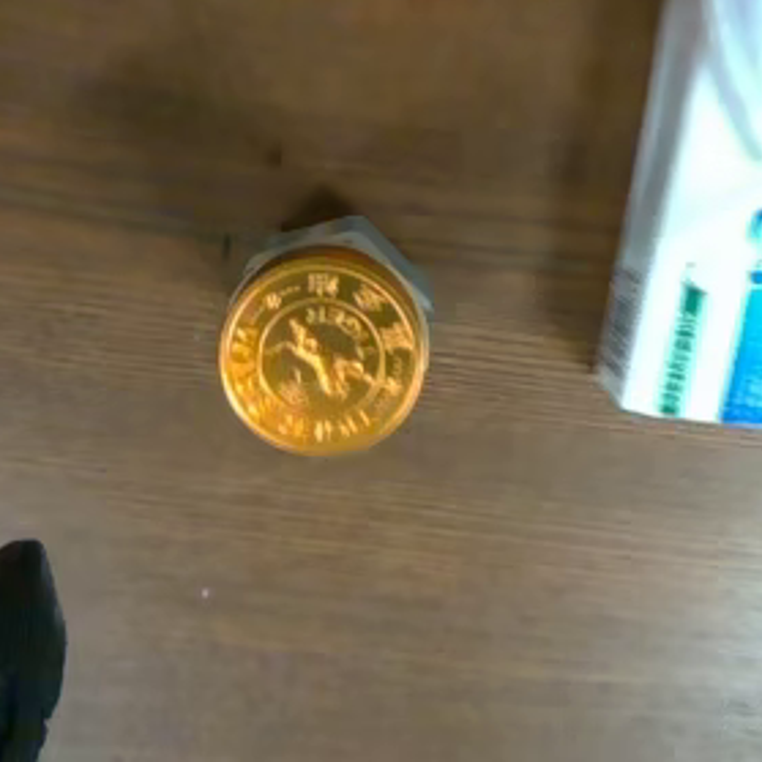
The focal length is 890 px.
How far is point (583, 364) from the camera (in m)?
0.224
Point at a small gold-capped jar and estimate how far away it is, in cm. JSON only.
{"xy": [326, 337], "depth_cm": 16.5}
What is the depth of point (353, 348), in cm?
16.6
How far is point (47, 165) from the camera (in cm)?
20.5
